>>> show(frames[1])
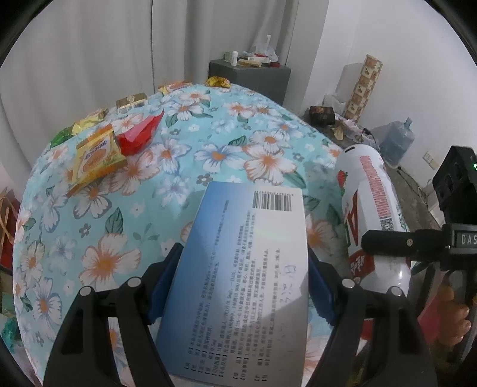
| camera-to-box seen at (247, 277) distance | 10.4 centimeters |
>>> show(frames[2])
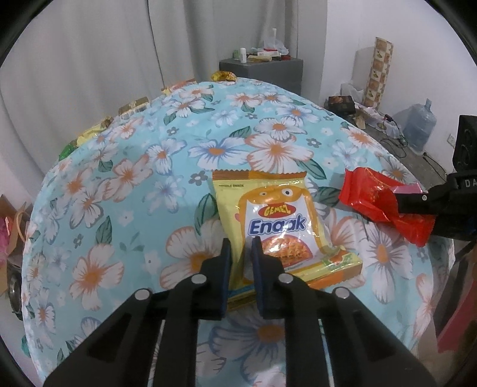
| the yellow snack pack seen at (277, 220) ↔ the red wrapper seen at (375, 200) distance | 9.9 centimeters |
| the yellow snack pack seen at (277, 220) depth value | 12.3 centimeters |
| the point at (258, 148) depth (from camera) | 20.1 centimeters |
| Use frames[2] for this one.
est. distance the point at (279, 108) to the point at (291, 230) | 22.5 centimeters |
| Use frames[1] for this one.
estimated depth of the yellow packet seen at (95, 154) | 19.1 centimeters |
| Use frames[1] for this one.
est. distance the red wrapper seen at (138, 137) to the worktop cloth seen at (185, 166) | 8.3 centimeters |
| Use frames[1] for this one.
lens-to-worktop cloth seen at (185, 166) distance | 22.2 centimeters |
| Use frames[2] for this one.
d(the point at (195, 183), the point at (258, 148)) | 8.1 centimeters |
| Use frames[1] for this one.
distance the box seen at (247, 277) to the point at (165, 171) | 16.9 centimeters |
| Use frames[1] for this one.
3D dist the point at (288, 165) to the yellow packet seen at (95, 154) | 27.2 centimeters |
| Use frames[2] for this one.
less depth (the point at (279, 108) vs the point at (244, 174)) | the point at (244, 174) |
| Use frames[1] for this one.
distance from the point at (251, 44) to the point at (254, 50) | 6.4 centimeters |
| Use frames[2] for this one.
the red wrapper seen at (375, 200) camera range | 13.2 centimeters |
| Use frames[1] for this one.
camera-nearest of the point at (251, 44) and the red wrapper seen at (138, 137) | the red wrapper seen at (138, 137) |
